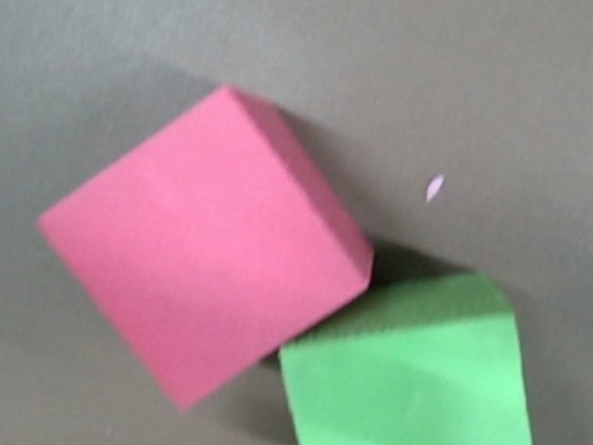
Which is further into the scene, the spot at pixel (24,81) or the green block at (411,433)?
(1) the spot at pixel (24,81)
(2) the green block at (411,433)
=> 1
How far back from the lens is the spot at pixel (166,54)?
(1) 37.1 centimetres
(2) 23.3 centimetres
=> 2
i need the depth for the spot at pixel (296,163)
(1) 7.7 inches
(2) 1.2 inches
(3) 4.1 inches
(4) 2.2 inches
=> 1
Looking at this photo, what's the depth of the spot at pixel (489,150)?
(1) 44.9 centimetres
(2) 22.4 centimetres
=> 2
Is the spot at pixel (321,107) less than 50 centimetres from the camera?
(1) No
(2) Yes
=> 2
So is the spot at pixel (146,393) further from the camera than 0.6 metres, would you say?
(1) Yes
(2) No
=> 2
